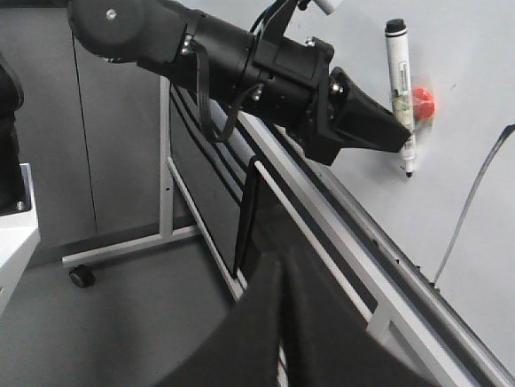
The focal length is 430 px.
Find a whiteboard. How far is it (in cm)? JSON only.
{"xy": [487, 22], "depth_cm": 28.8}
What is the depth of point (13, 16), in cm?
80.1
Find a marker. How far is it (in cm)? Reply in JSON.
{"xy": [396, 31], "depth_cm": 32.4}
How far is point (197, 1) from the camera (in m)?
0.746
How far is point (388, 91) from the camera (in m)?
0.378
